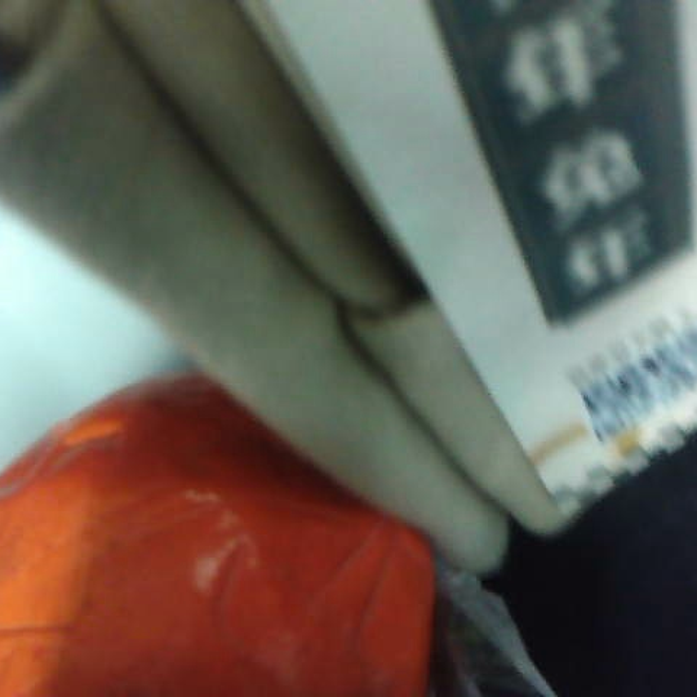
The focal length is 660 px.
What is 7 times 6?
42
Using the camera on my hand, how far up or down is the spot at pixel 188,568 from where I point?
up: 2.2 centimetres
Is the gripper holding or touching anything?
It's too blurry and close-up to tell for sure whether the gripper is holding or touching anything.
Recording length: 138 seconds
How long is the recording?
The recording is 138 seconds long.
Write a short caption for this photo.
A blurry close-up of a shiny wrapped item, some pale rounded shapes and a printed white surface with a dark panel.
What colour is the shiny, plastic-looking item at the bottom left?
Orange-red
